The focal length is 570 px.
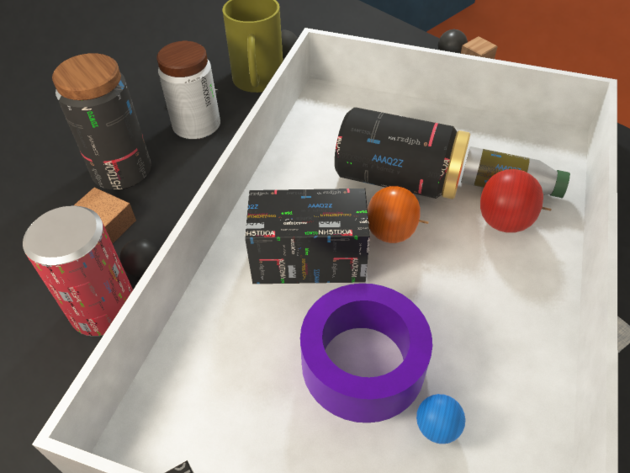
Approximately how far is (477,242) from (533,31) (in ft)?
6.542

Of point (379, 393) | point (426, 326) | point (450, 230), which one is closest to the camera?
point (379, 393)

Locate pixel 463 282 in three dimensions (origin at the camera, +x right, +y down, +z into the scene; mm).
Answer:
(153, 47, 586)

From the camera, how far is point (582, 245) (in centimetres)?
61.6

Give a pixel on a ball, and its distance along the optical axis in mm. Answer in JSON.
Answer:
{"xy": [452, 41], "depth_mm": 821}

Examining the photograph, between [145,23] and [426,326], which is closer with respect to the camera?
[426,326]

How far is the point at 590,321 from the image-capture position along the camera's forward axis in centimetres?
51.6

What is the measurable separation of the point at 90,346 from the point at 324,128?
395 millimetres

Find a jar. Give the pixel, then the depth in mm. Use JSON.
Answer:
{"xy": [188, 89], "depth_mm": 678}

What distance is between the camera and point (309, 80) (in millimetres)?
820

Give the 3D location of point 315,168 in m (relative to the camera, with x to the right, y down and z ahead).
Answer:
(0.001, -0.083, 0.699)

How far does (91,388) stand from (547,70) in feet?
2.045

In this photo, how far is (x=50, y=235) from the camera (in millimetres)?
477

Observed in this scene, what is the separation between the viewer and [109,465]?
0.399m

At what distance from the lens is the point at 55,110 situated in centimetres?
78.7

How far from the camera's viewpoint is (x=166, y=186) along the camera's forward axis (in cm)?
68.7

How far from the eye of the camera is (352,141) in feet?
2.048

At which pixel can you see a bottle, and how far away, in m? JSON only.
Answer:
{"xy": [500, 162], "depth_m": 0.641}

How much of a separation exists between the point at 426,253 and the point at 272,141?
0.255 metres

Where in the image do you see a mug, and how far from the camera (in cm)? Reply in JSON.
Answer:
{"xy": [253, 40], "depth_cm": 72.9}

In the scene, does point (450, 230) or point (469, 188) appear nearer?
point (450, 230)
